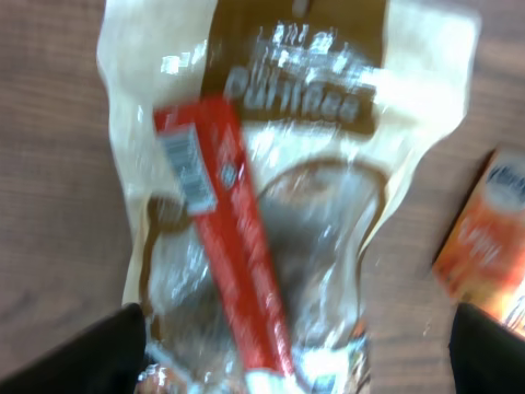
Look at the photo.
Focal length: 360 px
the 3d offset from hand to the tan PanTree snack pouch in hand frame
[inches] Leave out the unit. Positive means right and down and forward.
+0.8, -2.1, +3.1
